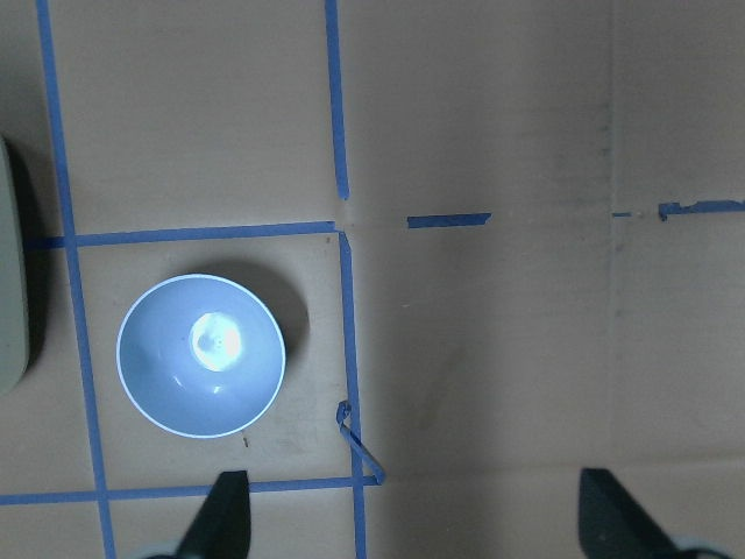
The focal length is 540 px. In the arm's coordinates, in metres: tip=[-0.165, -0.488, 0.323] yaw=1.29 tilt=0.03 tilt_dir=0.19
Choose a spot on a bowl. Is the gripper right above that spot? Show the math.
Bowl: at (200, 346)
Spot straight below the gripper: (384, 298)
Offset right in the image ~ -0.165 m
Offset up in the image ~ -0.042 m
Image right, in the arm's axes = (cos(yaw), sin(yaw)) = (cos(1.29), sin(1.29)) = (0.277, 0.961)
Image up, in the arm's axes = (-sin(yaw), cos(yaw)) = (-0.961, 0.277)
Move = offset right * image right + offset up * image up = -0.165 * (0.277, 0.961) + (-0.042) * (-0.961, 0.277) = (-0.005, -0.170) m
New position = tip + move = (-0.165, -0.488) + (-0.005, -0.170) = (-0.170, -0.658) m
Distance to move = sqrt((-0.005)**2 + (-0.170)**2) = 0.170 m
Lined up (within 0.02 m)? 0.170 >= 0.02, so no
